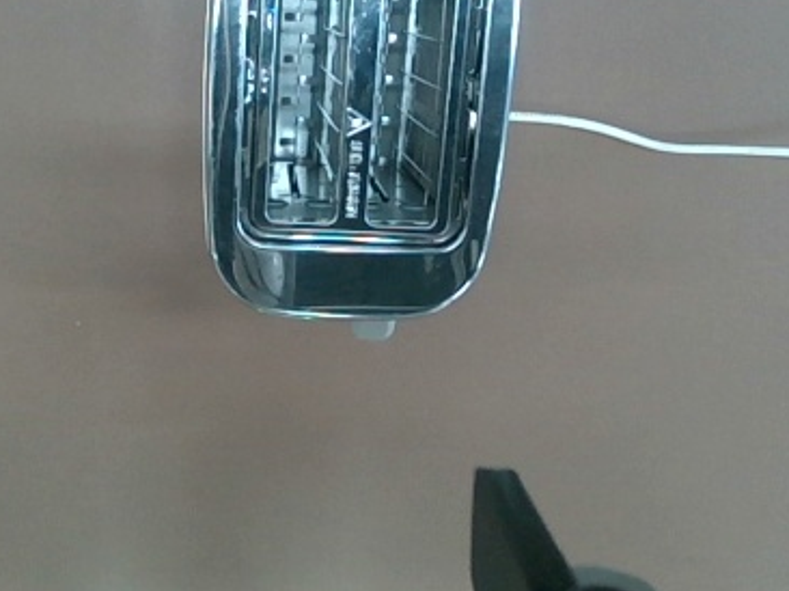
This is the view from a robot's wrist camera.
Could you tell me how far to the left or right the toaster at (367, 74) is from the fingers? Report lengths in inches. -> 2.1 in right
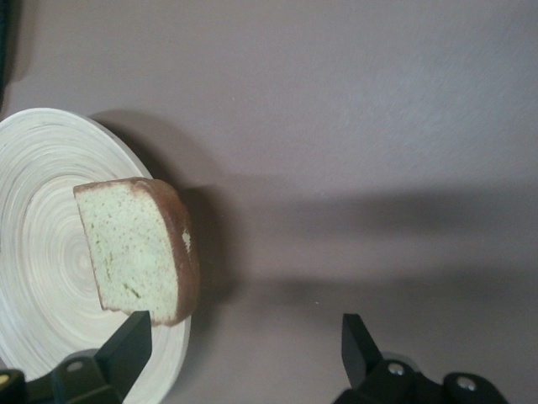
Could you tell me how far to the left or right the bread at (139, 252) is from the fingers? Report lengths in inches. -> 3.3 in left
